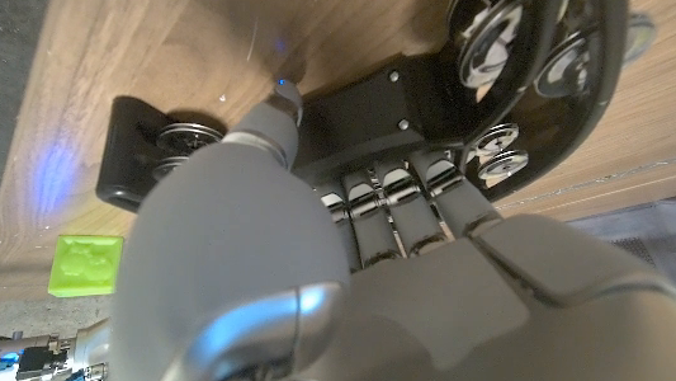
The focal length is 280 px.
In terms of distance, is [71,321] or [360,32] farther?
[71,321]

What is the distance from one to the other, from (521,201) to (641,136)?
154 millimetres

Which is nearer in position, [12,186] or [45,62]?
[45,62]

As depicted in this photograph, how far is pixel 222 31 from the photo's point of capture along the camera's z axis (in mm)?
115

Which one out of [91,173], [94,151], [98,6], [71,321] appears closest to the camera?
[98,6]

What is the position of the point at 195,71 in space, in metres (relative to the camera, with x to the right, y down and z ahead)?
(-0.065, -0.050, 0.132)

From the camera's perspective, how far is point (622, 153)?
27.2 centimetres

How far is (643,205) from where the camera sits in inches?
19.97

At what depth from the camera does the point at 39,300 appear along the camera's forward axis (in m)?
0.685

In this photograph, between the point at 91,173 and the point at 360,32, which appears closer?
the point at 360,32

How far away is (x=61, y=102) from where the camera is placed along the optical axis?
140mm

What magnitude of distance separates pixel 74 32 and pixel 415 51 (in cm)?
13.7

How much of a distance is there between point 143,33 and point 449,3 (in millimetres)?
119

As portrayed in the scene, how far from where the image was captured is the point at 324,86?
5.84 inches

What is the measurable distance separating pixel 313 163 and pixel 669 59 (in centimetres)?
20.9

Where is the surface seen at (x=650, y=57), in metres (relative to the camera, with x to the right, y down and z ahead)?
(0.174, -0.068, 0.154)

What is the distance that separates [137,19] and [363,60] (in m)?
0.090

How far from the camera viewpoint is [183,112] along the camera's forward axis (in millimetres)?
153

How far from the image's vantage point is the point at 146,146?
0.447 feet

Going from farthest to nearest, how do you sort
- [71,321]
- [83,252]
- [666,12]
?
[71,321]
[83,252]
[666,12]

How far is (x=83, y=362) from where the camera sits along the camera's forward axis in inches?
14.96

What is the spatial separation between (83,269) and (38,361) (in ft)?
0.489

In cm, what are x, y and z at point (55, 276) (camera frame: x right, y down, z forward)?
(-28.9, 8.1, 29.5)
